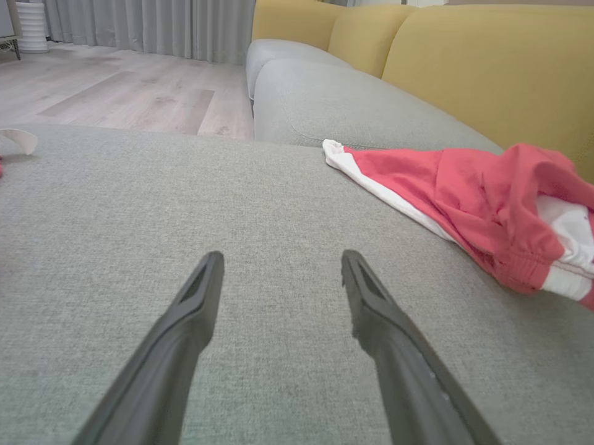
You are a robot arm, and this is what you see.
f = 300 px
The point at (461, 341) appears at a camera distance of 174 millimetres.
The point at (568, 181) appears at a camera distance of 173 millimetres.
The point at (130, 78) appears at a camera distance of 2095 millimetres.
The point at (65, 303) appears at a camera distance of 147 millimetres.
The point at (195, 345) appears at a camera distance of 75 millimetres.
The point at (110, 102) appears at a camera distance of 1592 millimetres.
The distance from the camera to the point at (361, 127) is 642 millimetres.
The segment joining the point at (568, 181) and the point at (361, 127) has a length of 501 millimetres.
